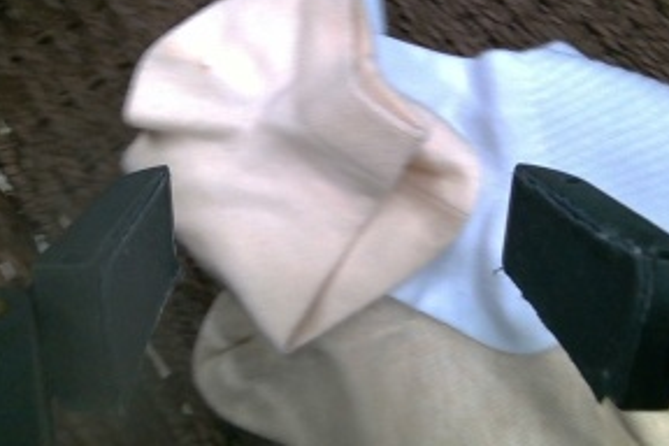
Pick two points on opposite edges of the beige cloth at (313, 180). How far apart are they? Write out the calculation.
Real size ≈ 10.9 cm
Endpoints: (197, 12), (389, 290)
Apparent size = √((389 - 197)² + (290 - 12)²) = 338 px
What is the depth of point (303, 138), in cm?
14.0
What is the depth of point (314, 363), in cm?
15.8
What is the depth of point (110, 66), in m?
0.184
